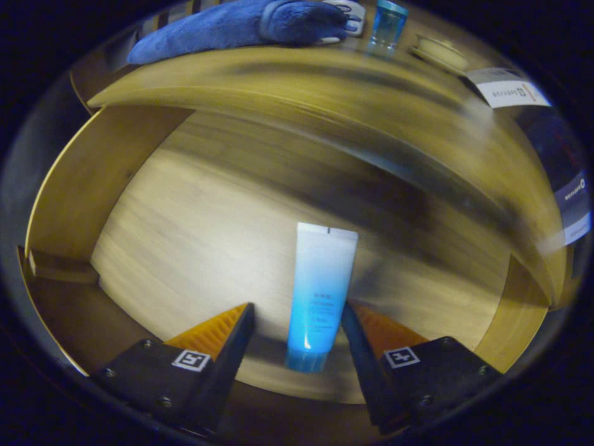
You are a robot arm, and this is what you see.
Tell me how far it is between the spot at pixel column 365, row 362 and the small square white tag at column 191, row 360.
8.1 centimeters
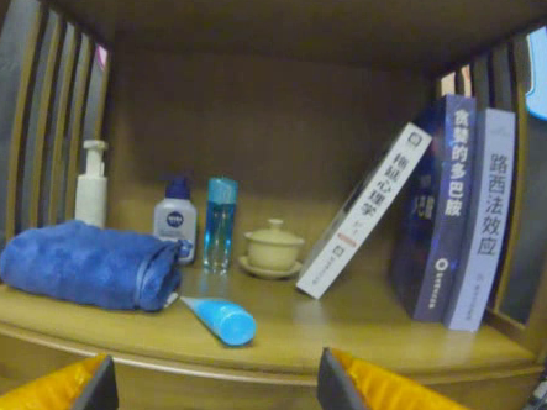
Tell me how far it is between the small white bottle at column 174, row 216 and the blue tube at column 220, row 319.
27.3 centimeters
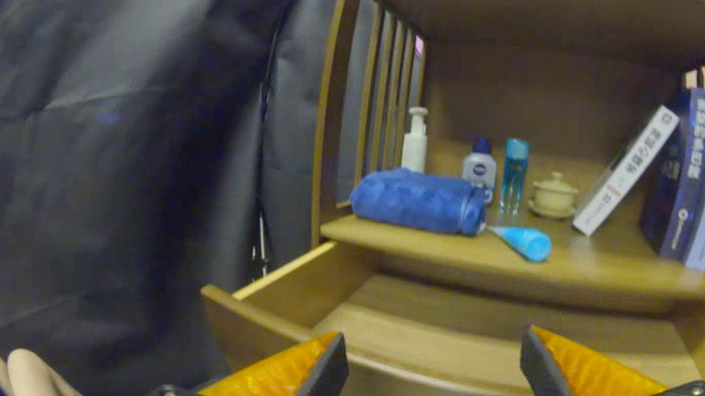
Tell me how far it is between the light-blue tube at column 523, row 240 and the little lidded pot at column 553, row 196.
22.0 centimeters
